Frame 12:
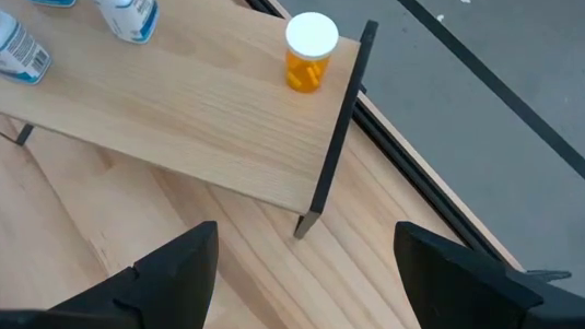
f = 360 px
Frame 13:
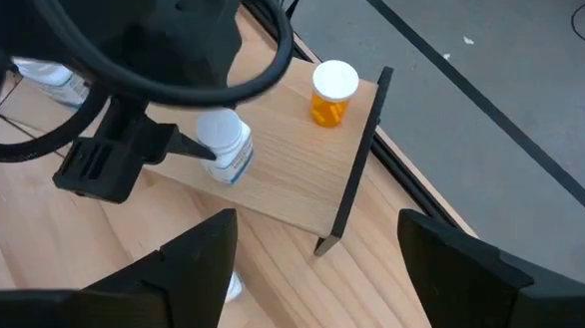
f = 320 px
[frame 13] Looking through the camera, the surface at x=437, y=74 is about 162.9 centimetres away.
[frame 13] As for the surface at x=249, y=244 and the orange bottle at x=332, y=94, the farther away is the surface at x=249, y=244.
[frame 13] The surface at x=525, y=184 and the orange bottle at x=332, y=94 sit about 151.6 centimetres from each other.
